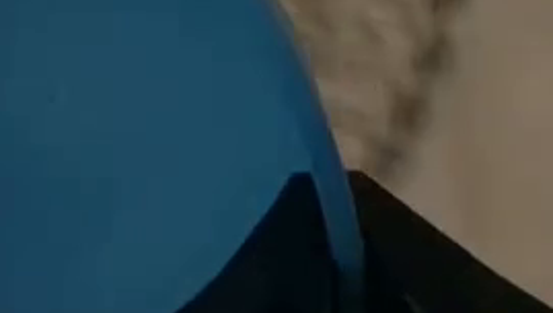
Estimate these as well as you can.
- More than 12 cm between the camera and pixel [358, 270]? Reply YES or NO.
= NO
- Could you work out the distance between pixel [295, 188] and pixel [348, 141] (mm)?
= 160
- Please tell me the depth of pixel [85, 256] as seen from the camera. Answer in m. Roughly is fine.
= 0.13
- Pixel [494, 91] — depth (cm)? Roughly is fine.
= 26
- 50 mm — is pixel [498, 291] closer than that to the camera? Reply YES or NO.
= NO
